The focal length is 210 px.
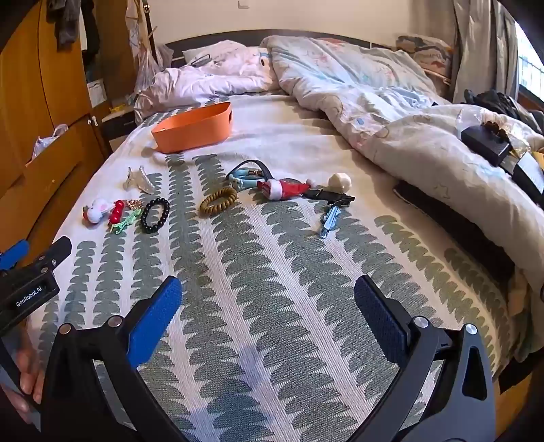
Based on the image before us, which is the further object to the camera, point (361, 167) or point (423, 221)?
point (361, 167)

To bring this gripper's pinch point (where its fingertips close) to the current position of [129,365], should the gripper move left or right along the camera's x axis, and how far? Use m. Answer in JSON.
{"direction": "left", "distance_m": 0.044}

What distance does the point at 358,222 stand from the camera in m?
0.252

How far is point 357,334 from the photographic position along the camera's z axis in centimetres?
15.6

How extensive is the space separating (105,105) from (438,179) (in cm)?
211.5

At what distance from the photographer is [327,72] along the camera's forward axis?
0.871 m

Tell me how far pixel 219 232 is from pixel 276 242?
72 mm

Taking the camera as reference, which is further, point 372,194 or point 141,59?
point 141,59

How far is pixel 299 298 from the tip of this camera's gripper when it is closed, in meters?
0.074

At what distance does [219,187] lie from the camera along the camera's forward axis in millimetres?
330

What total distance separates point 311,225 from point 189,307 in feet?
0.548

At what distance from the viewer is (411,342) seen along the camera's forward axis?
0.054m

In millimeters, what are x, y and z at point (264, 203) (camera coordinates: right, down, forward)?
(-5, -19, 270)

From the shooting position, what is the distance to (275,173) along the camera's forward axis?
1.162 ft

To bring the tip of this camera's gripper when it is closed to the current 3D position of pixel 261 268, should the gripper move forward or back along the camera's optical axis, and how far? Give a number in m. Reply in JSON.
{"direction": "forward", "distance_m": 0.080}

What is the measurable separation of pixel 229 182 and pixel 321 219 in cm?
16.0

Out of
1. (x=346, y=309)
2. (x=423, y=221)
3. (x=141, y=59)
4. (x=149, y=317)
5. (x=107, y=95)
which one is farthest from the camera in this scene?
(x=107, y=95)

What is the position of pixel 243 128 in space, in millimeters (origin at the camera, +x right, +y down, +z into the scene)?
(-64, -234, 510)

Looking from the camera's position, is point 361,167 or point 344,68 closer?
point 361,167

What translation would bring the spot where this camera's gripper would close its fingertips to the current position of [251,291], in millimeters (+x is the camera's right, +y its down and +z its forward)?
(-18, 33, 64)

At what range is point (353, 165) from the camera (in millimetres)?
360

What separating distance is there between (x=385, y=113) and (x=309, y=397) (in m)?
0.526

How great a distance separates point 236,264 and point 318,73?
102.8cm

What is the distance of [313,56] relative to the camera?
873mm

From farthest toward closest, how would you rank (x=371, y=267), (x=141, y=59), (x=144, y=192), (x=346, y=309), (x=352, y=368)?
(x=141, y=59) > (x=144, y=192) > (x=371, y=267) > (x=346, y=309) > (x=352, y=368)

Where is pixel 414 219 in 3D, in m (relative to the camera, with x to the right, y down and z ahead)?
(0.224, 0.002, 0.267)

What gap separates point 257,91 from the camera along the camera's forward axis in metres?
0.857
